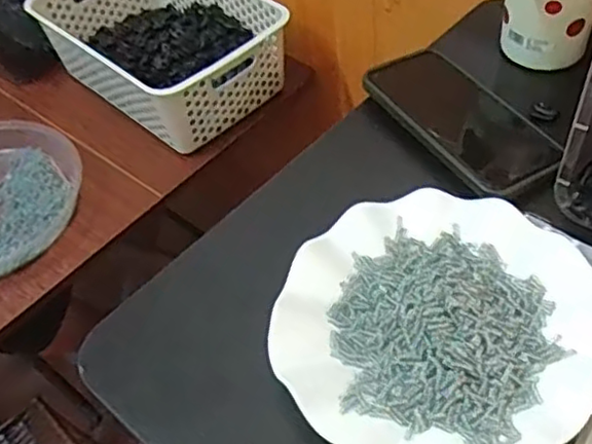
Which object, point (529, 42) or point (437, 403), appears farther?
point (529, 42)

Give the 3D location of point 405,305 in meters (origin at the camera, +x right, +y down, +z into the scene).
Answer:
(0.064, 0.049, 0.394)

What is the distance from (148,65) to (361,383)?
0.60 m

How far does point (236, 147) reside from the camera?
901 mm

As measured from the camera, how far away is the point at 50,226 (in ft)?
2.56

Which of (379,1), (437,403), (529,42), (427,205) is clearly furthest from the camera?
(379,1)

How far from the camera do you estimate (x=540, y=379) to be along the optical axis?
14.27 inches

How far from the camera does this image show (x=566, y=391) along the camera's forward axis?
35.2 centimetres

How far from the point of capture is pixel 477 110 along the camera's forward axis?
62.8cm

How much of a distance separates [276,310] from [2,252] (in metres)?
0.47

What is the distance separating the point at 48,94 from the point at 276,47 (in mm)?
342

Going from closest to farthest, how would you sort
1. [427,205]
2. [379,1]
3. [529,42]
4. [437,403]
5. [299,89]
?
[437,403], [427,205], [529,42], [379,1], [299,89]

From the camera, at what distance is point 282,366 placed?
1.242ft

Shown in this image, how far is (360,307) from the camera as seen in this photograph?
1.346 ft

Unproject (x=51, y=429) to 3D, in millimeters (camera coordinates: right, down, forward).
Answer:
(-295, 251, 854)

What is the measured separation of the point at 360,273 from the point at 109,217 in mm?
446

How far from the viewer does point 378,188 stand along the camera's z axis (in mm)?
479

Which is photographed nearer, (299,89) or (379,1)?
(379,1)

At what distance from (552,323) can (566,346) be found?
0.053ft

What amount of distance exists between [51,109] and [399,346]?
2.276ft

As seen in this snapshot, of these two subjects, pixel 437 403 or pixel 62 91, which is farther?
pixel 62 91

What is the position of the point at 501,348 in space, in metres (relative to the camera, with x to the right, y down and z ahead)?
(0.114, 0.070, 0.371)

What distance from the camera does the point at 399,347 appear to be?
1.264 ft
